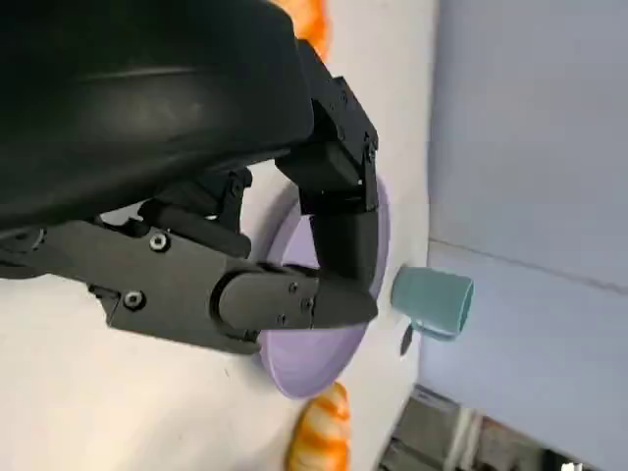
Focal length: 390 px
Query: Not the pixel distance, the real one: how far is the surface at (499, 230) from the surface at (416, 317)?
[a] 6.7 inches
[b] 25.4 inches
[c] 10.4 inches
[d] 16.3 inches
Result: a
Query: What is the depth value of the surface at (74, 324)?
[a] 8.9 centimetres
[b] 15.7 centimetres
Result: b
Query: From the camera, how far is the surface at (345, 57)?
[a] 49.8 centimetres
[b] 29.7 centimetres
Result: b
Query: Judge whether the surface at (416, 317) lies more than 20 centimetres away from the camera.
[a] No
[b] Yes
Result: b
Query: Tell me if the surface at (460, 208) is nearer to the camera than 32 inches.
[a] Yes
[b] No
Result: a
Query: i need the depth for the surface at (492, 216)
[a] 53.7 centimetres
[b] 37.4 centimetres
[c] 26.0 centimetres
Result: a
